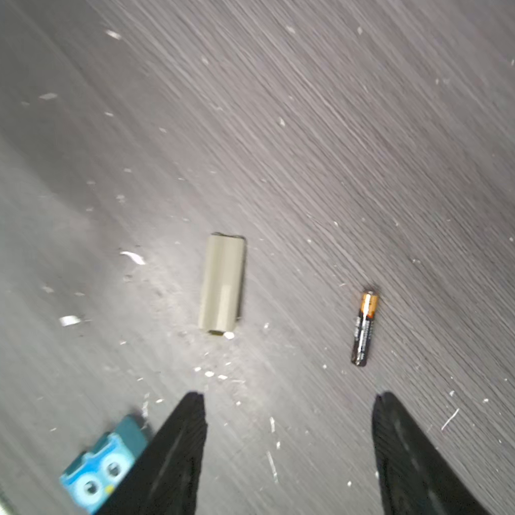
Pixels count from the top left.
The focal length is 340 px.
> If the camera had to dodge the small black-and-gold battery at 364,329, which way should it dodge, right or left?
Left
> If a plan requires the small black-and-gold battery at 364,329 to be left of the gripper in the camera view, is that requirement met?
No
